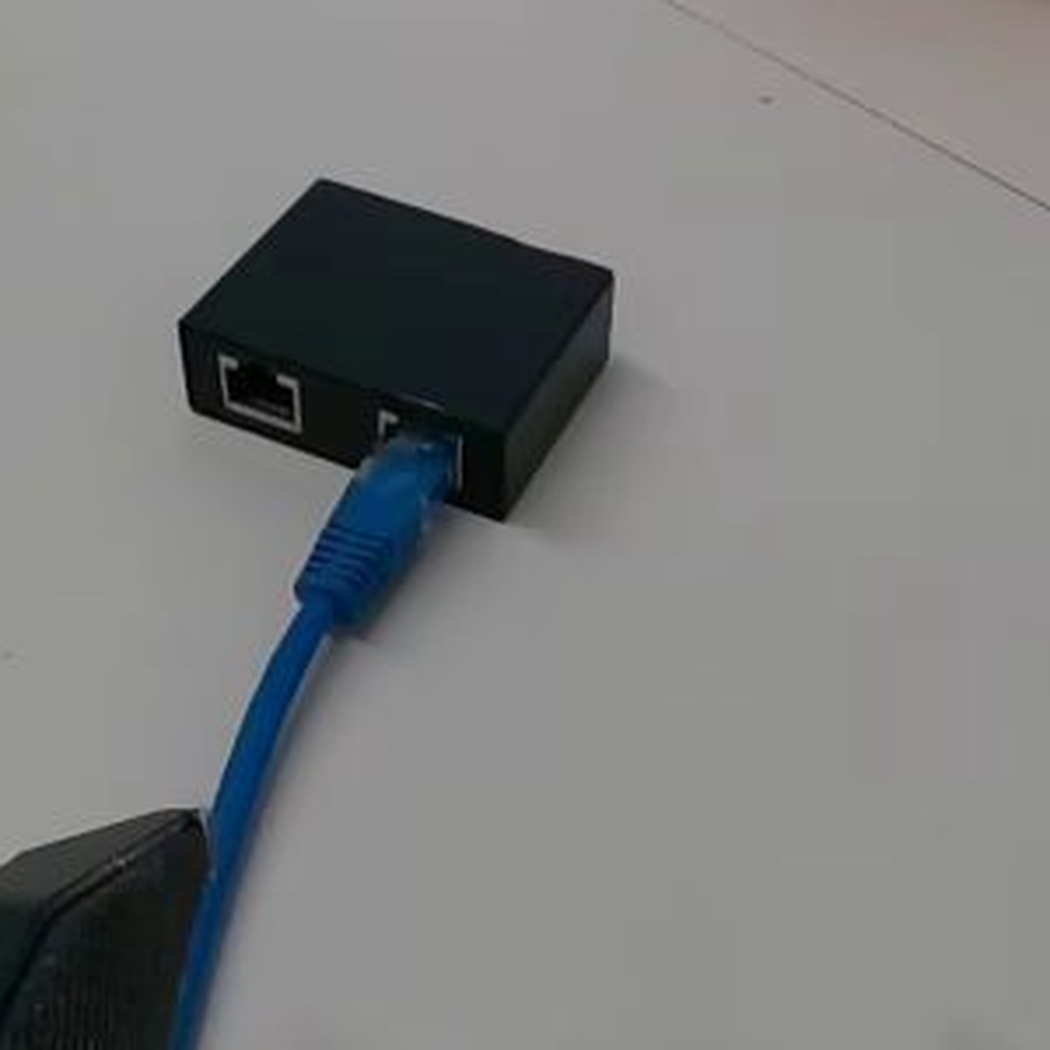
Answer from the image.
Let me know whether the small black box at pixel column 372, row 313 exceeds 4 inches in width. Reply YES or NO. NO
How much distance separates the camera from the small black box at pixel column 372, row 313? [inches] 8.1 inches
